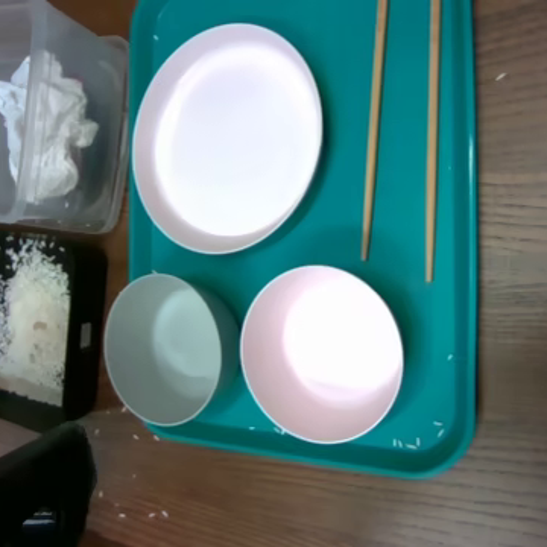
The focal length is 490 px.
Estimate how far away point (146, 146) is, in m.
0.436
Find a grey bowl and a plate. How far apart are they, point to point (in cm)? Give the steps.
Grey bowl: at (161, 348), depth ≈ 42.8 cm
Plate: at (228, 137), depth ≈ 41.4 cm
Gap in the image plane ≈ 19.0 cm
Depth gap = 42.8 − 41.4 = 1.4 cm
Distance = √(gap in the image plane² + depth gap²) = √(19.0² + 1.4²) = 19.1 cm
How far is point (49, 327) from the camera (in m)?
0.503
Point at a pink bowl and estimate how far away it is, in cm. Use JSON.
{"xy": [322, 353], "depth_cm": 37.2}
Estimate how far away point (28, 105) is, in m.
0.369
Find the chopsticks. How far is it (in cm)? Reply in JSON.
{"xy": [373, 137], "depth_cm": 36.1}
